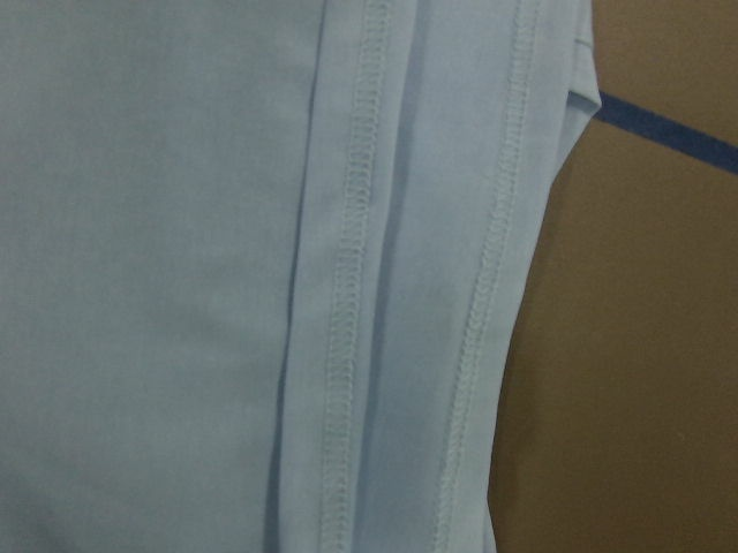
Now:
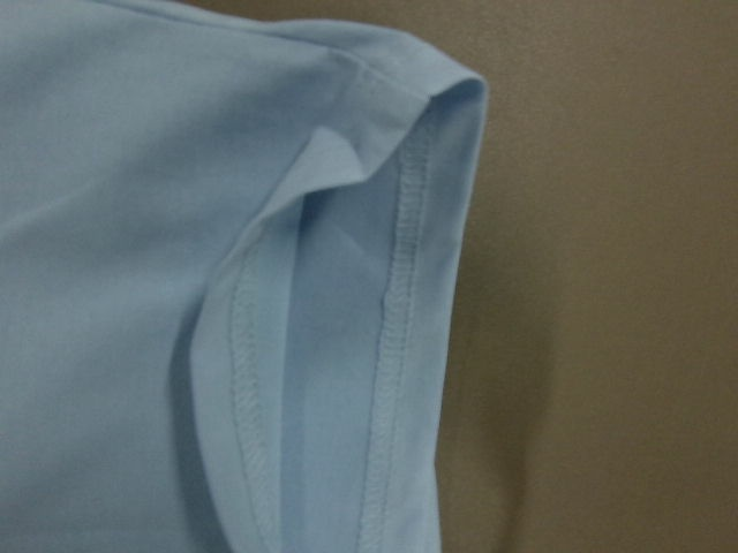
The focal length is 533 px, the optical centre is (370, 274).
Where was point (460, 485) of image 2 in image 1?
out of view
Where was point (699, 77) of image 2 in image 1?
out of view
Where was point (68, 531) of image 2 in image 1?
out of view
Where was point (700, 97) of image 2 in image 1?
out of view
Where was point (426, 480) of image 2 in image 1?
out of view
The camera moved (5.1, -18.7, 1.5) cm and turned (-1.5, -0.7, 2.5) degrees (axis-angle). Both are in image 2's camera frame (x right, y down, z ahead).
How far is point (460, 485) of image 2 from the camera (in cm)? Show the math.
Match in image 1: out of view, so can't triangulate
Depth by eye ≈ 16.4 cm
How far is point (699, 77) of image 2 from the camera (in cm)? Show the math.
Match in image 1: out of view, so can't triangulate
Depth by eye ≈ 18.4 cm
